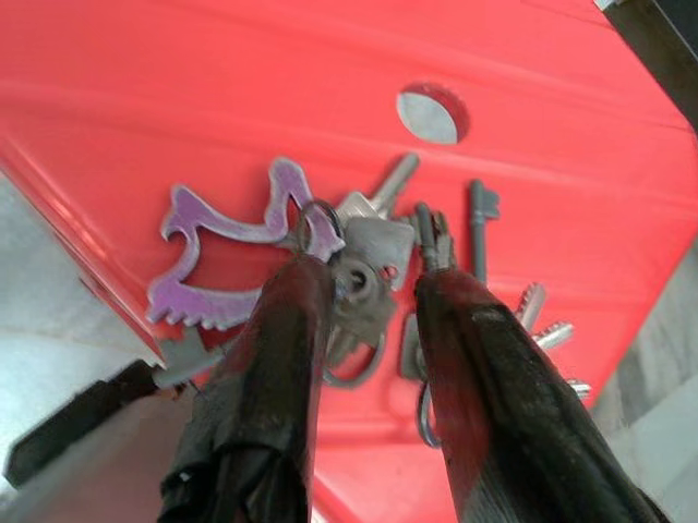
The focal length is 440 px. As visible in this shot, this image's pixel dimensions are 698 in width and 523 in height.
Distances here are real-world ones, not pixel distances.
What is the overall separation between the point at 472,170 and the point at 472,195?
0.01 m

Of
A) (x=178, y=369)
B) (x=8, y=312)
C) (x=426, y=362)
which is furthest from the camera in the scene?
(x=8, y=312)

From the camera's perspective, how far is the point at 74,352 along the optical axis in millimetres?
498

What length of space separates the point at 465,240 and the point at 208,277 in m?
0.09

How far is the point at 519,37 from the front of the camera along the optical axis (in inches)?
7.28

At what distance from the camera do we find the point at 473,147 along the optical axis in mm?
168

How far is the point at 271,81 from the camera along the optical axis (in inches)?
5.77

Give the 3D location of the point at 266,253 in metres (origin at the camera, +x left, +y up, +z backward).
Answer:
(0.026, 0.002, -0.135)

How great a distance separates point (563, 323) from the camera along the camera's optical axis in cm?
16.9

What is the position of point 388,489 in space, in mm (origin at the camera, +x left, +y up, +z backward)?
(-12, -70, -133)

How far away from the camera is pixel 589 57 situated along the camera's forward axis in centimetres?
19.6

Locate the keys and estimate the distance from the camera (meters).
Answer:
(364,267), 0.136 meters

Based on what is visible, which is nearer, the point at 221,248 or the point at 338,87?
the point at 221,248

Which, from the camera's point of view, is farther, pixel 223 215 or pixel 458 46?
pixel 458 46

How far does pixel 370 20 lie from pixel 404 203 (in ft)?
0.23

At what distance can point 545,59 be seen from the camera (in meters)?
0.19

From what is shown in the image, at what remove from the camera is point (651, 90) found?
0.671 feet

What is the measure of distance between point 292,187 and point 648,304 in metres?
0.15
